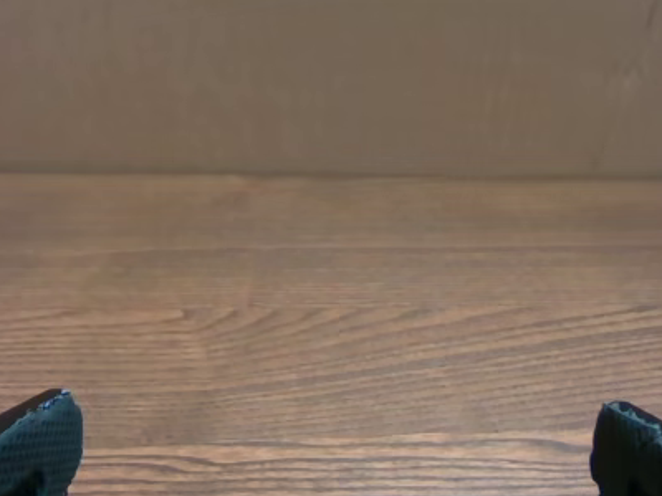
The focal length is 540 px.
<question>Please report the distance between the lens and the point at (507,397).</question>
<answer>0.337m from the camera.</answer>
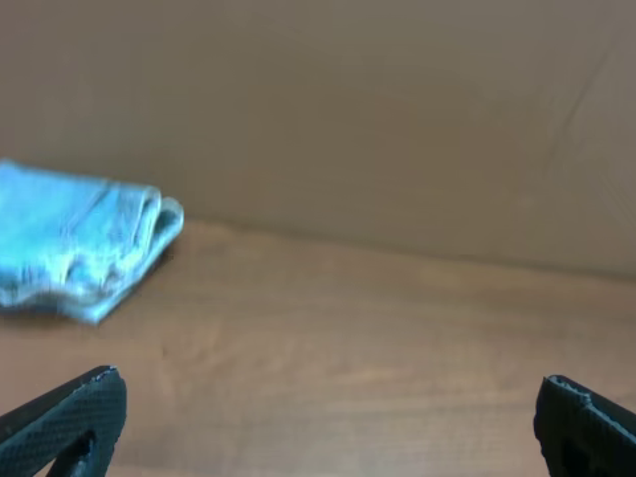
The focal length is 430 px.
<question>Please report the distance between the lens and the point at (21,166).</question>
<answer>0.596m from the camera.</answer>
